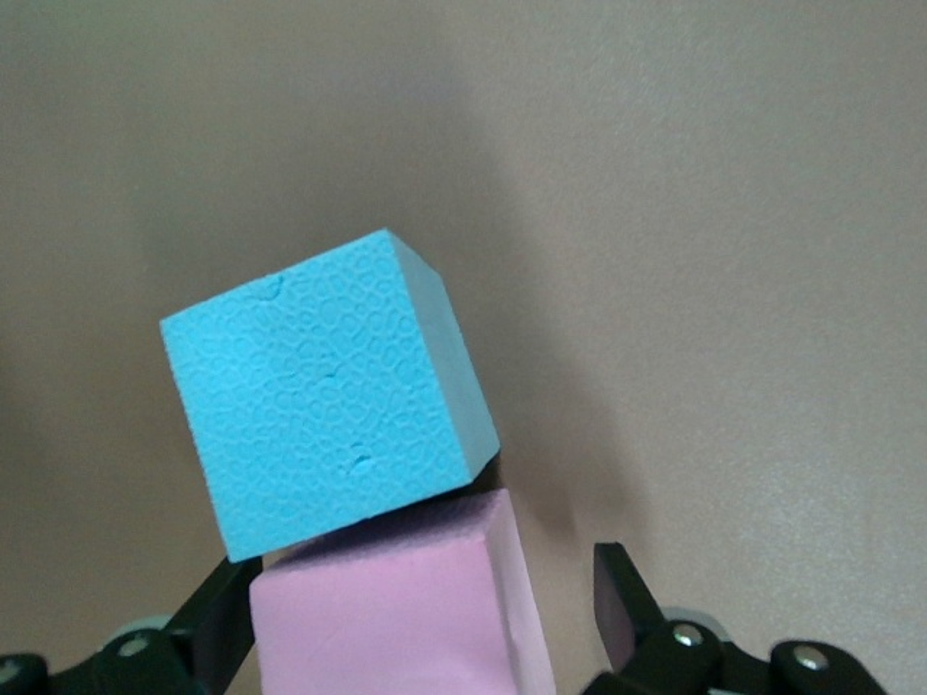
(1) To line up with the blue block at (326,413), should the gripper slide right or left? Format: JSON
Solution: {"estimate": "left"}
(2) On screen, must the pink block at (388,623) move down or up to reach the blue block at (326,413)? Format: JSON
Solution: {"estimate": "up"}
